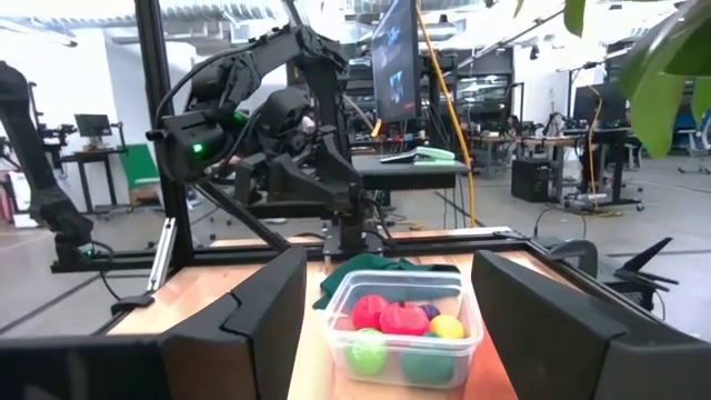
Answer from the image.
The box at (332,306) closer than 60 centimetres to the fingertips? (yes/no) -> yes
